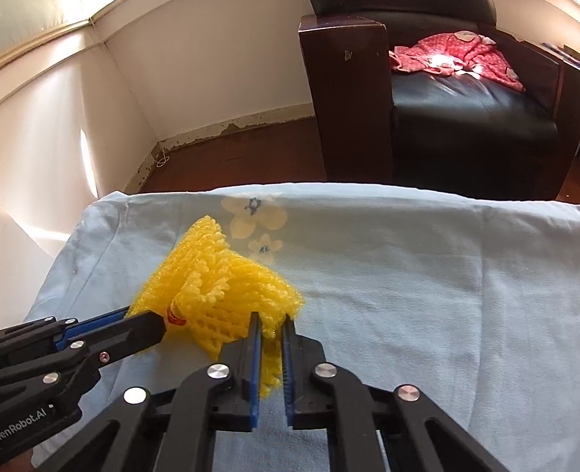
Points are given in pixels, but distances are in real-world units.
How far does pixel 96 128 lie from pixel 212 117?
2.088ft

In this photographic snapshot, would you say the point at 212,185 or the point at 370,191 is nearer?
the point at 370,191

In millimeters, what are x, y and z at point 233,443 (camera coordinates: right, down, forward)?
(-26, 101, 102)

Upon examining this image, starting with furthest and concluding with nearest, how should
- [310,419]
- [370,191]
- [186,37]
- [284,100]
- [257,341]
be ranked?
[284,100] → [186,37] → [370,191] → [257,341] → [310,419]

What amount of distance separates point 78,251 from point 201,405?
0.827 ft

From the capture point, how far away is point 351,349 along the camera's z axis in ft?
0.40

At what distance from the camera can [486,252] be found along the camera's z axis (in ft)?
0.43

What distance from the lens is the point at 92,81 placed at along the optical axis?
881mm

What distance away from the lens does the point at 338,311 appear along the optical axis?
0.14 m

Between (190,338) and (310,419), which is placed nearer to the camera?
(310,419)

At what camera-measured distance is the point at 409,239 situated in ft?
0.48

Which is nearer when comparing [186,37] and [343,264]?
[343,264]

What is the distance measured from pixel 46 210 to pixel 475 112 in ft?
4.62

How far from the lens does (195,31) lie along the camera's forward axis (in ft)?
3.10

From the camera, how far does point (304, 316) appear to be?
14.0 centimetres

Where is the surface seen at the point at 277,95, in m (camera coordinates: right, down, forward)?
(-0.052, -0.722, 1.259)

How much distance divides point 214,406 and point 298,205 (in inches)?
5.07

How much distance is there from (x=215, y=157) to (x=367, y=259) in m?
1.26

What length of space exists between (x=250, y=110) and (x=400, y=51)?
852mm

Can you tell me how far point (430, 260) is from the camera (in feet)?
0.46

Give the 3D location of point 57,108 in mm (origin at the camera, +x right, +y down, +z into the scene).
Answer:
(-945, -556, 712)

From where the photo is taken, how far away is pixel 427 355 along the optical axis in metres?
0.11

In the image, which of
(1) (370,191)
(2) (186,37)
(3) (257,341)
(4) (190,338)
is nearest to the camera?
(3) (257,341)
